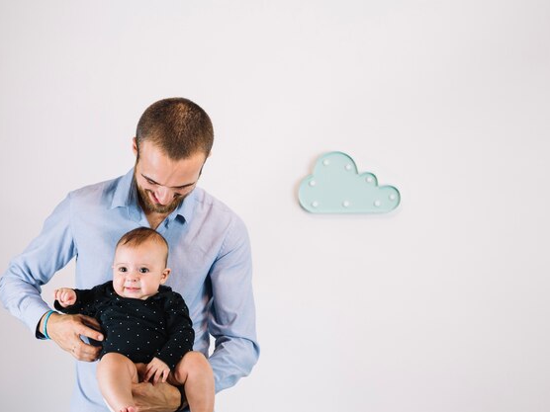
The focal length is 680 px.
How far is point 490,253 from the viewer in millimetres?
2769

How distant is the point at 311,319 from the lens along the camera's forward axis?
2.70 m

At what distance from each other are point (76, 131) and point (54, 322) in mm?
1235

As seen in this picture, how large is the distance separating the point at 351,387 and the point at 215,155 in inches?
42.1

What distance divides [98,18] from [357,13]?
1.00 meters

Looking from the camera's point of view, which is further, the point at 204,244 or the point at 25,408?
the point at 25,408

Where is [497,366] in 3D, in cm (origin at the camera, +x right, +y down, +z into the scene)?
(90, 65, 278)

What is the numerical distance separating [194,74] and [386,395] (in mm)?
1481

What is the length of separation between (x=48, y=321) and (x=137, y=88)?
4.24 ft

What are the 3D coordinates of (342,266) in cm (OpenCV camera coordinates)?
(27, 24, 271)

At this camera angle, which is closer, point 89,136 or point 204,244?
point 204,244

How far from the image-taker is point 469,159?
2.75 metres

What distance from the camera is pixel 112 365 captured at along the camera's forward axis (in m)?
1.38

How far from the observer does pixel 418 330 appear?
276 cm

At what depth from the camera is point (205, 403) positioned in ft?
4.73

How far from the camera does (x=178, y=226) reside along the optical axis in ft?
5.57

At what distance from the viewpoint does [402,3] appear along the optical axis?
2696 millimetres

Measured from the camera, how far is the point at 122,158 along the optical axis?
2602 millimetres

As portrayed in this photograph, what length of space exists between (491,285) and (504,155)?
525 mm

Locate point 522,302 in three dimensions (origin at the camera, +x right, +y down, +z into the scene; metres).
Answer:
(1.00, 0.39, 2.79)

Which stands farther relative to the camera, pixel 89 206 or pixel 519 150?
pixel 519 150
